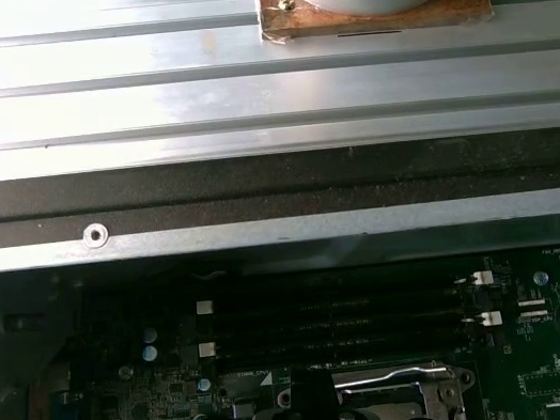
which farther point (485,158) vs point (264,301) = point (264,301)
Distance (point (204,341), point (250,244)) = 13.5 cm
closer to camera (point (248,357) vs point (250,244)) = point (250,244)
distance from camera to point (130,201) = 8.6 cm
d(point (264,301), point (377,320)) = 6.1 cm
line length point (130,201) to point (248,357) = 15.5 cm
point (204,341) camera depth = 20.3 cm
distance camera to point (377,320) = 22.2 cm
